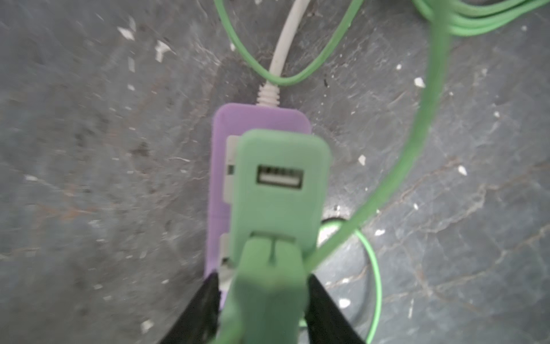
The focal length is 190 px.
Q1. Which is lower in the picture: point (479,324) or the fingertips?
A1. point (479,324)

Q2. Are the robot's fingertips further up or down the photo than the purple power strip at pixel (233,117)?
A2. down

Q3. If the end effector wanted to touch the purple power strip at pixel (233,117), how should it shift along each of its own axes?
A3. left by 1.3 centimetres, up by 6.7 centimetres, forward by 3.3 centimetres

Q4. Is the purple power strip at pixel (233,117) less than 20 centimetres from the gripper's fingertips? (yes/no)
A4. yes

